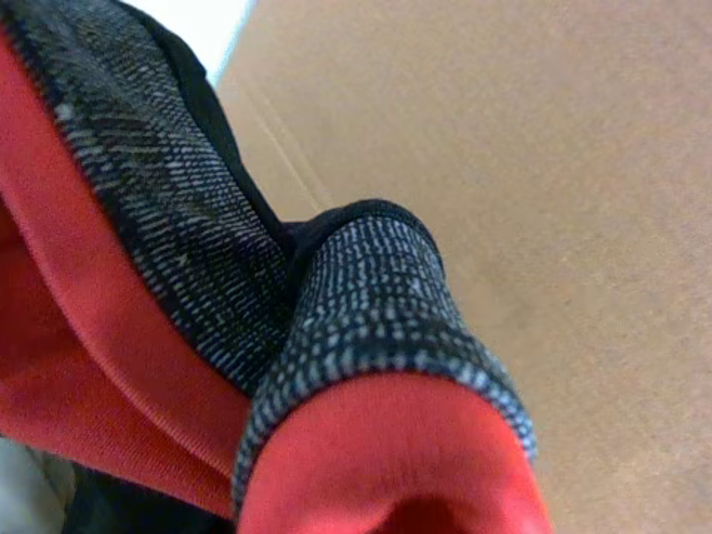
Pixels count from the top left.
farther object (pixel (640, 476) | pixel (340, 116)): Pixel (340, 116).
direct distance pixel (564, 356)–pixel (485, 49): 137 mm.
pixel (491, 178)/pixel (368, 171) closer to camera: Pixel (491, 178).
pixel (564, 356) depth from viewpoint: 210 mm.
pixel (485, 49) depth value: 205 mm.
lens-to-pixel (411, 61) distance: 227 mm.
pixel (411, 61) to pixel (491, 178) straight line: 69 mm.
